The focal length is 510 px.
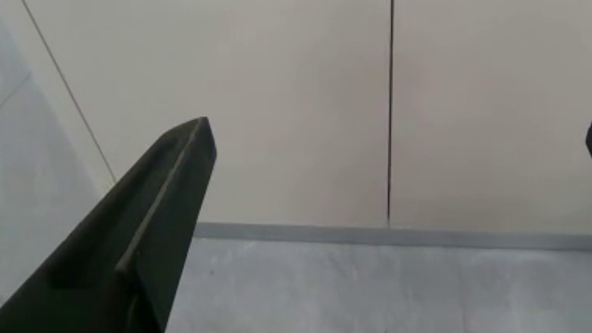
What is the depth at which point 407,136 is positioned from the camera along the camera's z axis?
2.017ft

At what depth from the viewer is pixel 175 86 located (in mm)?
613

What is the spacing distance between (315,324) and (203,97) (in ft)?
1.235

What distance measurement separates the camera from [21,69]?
0.613 m

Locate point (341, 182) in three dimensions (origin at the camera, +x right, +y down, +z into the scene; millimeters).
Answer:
(62, 21, 690)

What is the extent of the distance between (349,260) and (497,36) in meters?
0.457

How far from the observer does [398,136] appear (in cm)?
61.7

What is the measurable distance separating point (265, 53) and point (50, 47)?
9.58 inches

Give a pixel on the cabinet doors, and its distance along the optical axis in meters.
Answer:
(259, 24), 0.536 meters

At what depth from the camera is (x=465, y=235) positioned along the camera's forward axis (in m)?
0.804

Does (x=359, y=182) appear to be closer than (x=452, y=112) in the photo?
No

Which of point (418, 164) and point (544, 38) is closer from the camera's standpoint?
point (544, 38)

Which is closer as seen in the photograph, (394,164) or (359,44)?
(359,44)

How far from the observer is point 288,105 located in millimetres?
607

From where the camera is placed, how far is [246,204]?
0.749m

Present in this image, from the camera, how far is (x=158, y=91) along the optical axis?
24.43 inches

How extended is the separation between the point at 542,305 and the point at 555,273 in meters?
0.068

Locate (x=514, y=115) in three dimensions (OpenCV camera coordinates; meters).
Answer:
(0.257, -0.060, 0.566)
